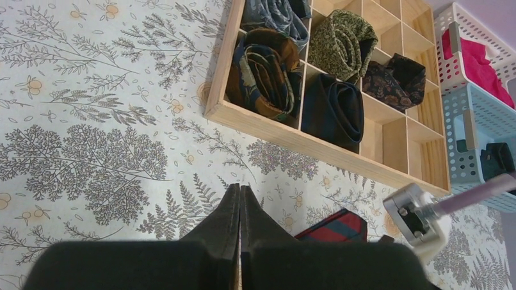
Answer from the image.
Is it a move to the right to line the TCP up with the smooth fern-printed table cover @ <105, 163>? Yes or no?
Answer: no
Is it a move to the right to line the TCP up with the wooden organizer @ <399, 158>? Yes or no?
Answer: yes
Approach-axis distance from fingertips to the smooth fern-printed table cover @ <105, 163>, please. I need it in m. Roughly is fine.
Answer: ~0.10 m
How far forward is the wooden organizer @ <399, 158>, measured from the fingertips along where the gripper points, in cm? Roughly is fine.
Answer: ~21 cm
